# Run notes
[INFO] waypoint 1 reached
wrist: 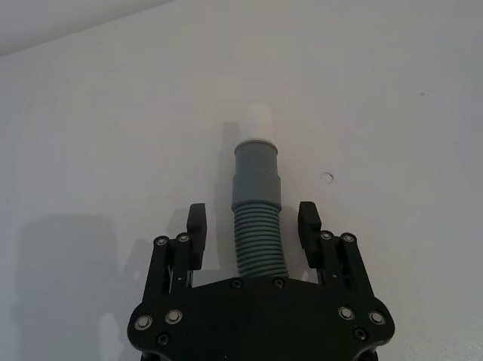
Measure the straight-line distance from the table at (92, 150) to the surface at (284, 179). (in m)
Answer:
0.14 m
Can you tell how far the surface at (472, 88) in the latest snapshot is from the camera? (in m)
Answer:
0.20 m
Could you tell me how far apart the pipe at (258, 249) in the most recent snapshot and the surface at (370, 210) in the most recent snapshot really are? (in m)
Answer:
0.08 m
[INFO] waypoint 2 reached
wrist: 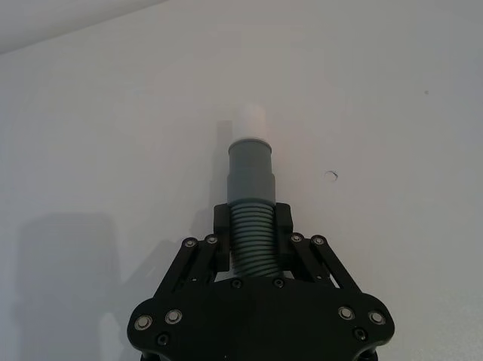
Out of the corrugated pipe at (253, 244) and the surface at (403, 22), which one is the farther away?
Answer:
the surface at (403, 22)
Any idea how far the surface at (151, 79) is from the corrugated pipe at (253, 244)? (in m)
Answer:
0.17 m
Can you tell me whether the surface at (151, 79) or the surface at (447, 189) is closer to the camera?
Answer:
the surface at (447, 189)
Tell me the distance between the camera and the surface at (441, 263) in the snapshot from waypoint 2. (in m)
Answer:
0.16 m
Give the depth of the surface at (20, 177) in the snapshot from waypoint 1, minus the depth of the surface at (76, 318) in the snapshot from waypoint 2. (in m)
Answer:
0.04 m
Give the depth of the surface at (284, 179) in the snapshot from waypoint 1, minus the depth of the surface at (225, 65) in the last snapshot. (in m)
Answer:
-0.05 m
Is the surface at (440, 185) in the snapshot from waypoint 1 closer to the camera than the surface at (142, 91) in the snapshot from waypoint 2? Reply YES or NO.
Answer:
YES
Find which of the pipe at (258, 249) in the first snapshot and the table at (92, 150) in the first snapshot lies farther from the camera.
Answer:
the table
